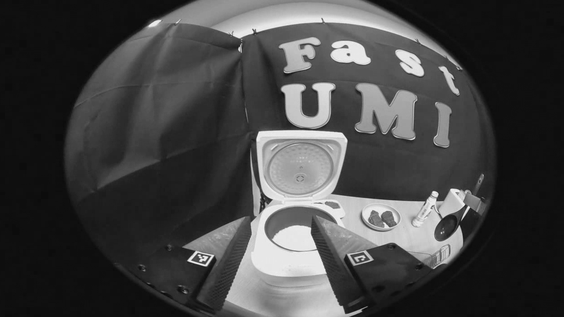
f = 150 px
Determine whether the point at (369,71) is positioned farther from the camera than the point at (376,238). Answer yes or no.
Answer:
Yes
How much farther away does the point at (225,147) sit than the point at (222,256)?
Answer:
80.5 cm farther.
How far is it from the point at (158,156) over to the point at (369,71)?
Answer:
My estimate is 114.2 cm.
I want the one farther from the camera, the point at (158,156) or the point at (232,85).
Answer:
My answer is the point at (232,85).
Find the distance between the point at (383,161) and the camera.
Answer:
65.7 cm.
